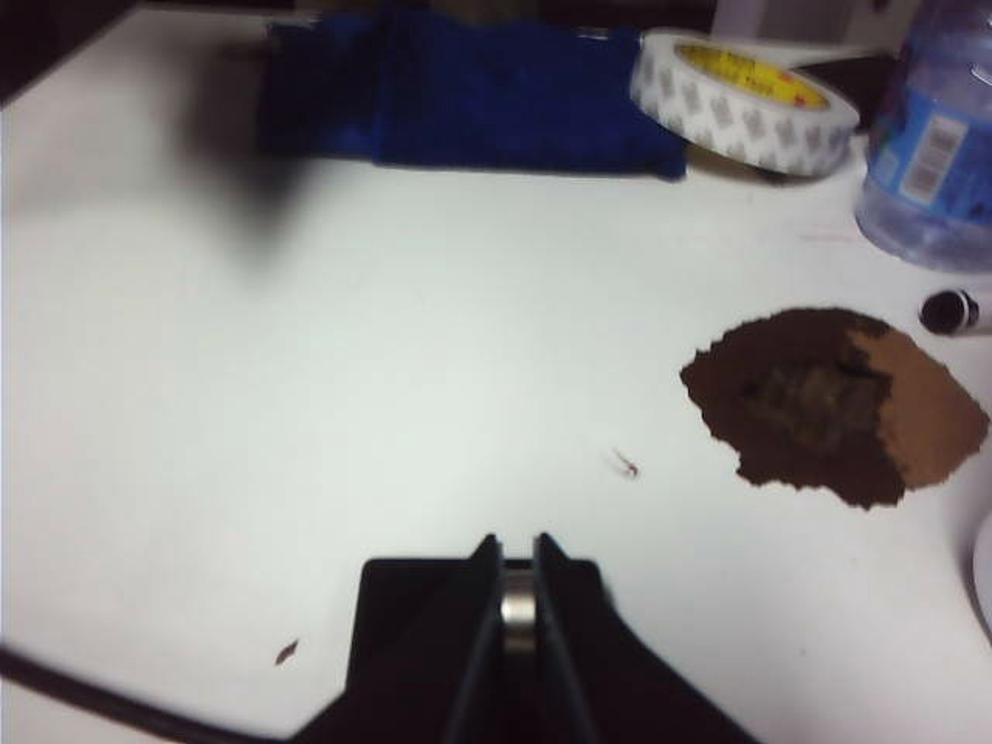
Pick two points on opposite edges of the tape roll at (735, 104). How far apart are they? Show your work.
Real span ≈ 11.3 cm
Edges: (636, 66), (845, 147)
Span in the image = √((845 - 636)² + (147 - 66)²) = 224 px
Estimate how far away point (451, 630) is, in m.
0.080
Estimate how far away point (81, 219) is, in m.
0.263
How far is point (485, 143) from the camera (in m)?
0.323
